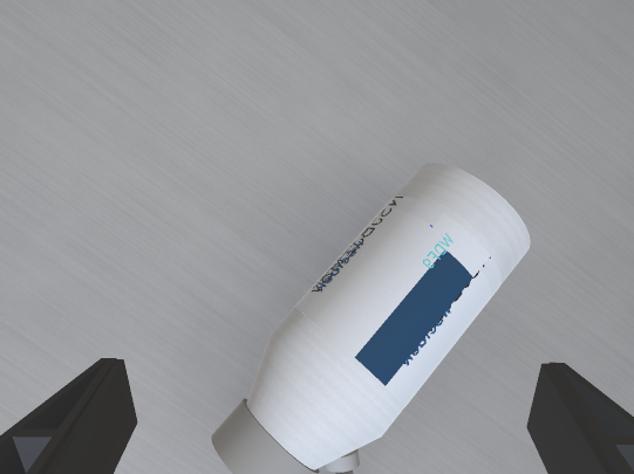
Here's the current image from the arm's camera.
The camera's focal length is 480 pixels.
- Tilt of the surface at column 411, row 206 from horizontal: 53 degrees
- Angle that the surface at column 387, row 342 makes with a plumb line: 90 degrees
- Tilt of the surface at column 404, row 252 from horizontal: 32 degrees
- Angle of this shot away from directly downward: 11 degrees
